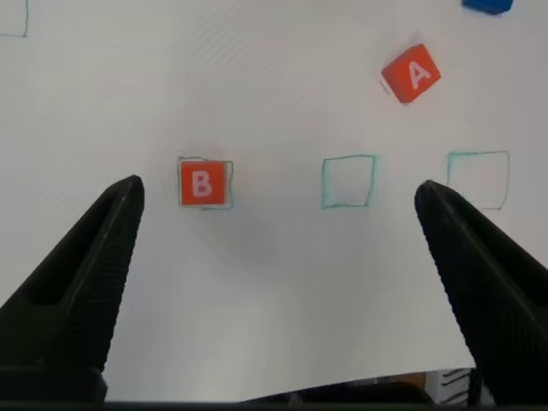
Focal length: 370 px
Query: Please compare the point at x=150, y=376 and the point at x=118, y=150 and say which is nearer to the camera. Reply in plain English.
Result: Of the point at x=118, y=150 and the point at x=150, y=376, the one nearer the lens is the point at x=118, y=150.
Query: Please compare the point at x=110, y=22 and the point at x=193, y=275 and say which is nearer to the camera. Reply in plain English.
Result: Of the point at x=193, y=275 and the point at x=110, y=22, the one nearer the lens is the point at x=110, y=22.
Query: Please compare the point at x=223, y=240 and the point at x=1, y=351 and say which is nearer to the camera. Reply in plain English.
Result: Of the point at x=1, y=351 and the point at x=223, y=240, the one nearer the lens is the point at x=1, y=351.
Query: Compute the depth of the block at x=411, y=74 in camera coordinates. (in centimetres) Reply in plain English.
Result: As far as I can tell, the block at x=411, y=74 is 27.0 cm from the camera.
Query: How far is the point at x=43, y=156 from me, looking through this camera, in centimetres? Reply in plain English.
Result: The point at x=43, y=156 sits 24.1 cm from the camera.
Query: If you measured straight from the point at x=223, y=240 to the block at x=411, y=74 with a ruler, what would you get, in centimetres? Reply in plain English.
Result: The distance separating the point at x=223, y=240 and the block at x=411, y=74 is roughly 18.4 cm.
